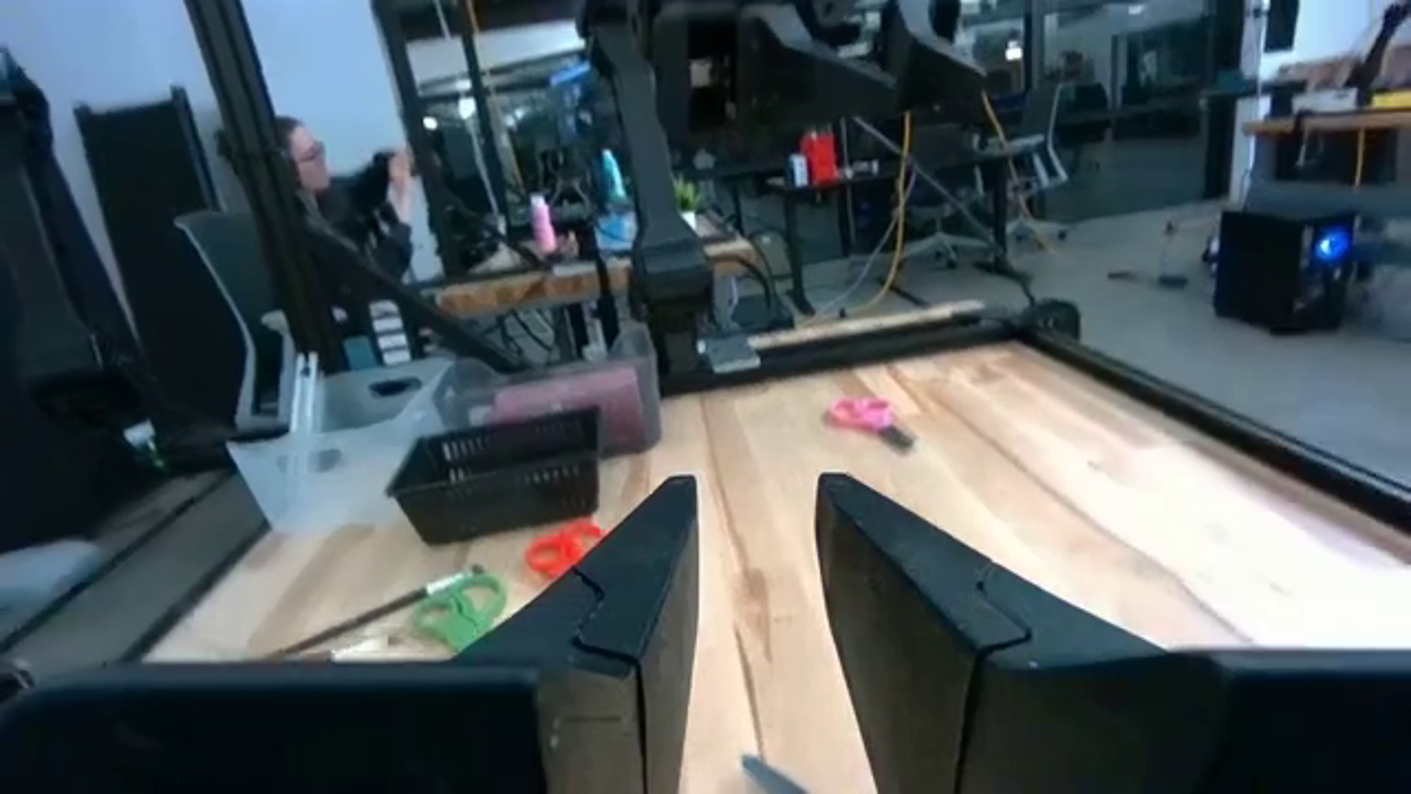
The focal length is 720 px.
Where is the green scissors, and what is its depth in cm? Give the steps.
Pixel: (453, 620)
Edges: (425, 636), (502, 585)
Apparent size = sqrt((502 - 425)^2 + (636 - 585)^2) = 92 px
Real size: about 5.4 cm
Depth = focal length * real size / apparent size = 720 * 5.4 / 92 = 42.3 cm
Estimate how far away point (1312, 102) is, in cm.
282.8
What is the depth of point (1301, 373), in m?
2.423
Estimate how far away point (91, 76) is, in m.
2.735
